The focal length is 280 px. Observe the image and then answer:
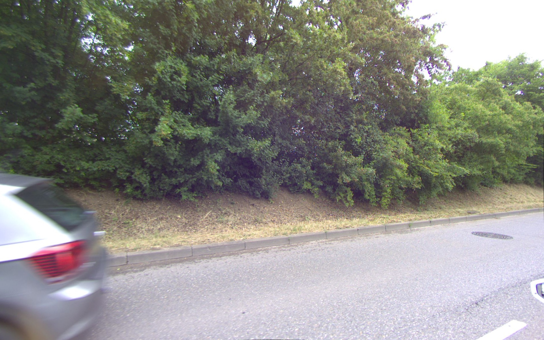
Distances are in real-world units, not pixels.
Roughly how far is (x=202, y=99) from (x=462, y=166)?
35.8 ft

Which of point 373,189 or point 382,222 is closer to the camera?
point 382,222

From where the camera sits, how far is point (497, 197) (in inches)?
574

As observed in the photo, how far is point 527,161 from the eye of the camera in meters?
18.6

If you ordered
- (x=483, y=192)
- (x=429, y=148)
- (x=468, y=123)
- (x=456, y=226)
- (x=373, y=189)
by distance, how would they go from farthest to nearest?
(x=483, y=192) > (x=468, y=123) > (x=429, y=148) > (x=373, y=189) > (x=456, y=226)

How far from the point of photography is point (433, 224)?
8109mm

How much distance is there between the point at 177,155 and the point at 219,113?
139 cm

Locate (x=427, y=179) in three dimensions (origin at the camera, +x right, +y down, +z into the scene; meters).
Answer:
(6.01, 0.27, 10.92)

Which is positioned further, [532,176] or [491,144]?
[532,176]

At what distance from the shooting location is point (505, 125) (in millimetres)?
11662

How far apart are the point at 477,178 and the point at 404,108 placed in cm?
829

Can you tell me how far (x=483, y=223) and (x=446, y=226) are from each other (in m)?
1.85

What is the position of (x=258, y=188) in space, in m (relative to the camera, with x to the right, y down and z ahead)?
(-0.46, 0.49, 8.35)

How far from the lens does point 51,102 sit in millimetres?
5921

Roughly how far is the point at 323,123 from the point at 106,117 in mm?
6434

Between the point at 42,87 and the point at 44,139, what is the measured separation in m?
1.09

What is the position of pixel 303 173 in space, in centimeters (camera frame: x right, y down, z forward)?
(95, 3, 887)

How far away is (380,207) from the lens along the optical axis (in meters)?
9.81

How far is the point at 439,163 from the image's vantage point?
10.4 metres

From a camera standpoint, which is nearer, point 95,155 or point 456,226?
point 95,155

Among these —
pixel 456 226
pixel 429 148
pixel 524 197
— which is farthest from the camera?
pixel 524 197

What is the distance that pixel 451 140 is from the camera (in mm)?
11824

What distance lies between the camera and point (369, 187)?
936cm
